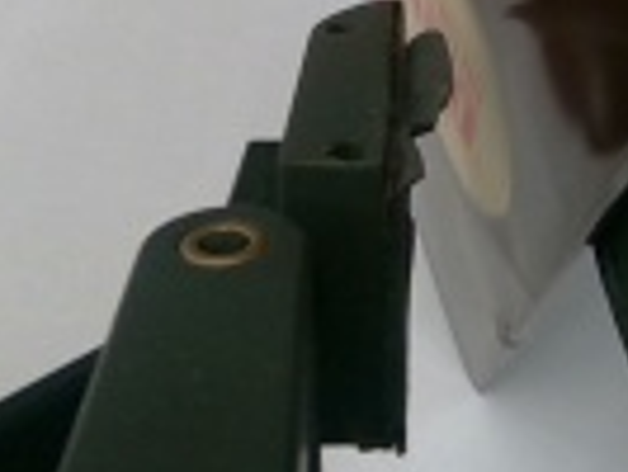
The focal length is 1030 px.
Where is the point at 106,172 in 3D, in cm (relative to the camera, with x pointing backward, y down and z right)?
(-25.3, -1.6, -4.9)

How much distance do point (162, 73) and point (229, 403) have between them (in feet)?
0.66

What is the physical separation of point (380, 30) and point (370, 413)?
0.145ft

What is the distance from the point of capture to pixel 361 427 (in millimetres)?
90

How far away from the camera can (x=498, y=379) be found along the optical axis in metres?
0.22

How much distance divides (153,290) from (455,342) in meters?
0.16

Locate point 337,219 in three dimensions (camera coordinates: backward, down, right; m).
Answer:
(-0.085, -0.001, 0.002)

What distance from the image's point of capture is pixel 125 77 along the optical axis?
0.847 ft

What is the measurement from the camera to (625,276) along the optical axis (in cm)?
10.8

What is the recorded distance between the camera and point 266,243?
3.13 inches

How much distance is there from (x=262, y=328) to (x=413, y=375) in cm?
16.2

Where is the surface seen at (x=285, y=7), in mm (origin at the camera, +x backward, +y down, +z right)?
(-255, -57, -7)

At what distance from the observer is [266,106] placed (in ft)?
0.82

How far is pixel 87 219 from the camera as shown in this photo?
0.25 meters

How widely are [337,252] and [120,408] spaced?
0.086ft

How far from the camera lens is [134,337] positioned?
0.07 meters

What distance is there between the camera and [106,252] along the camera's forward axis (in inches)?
9.78
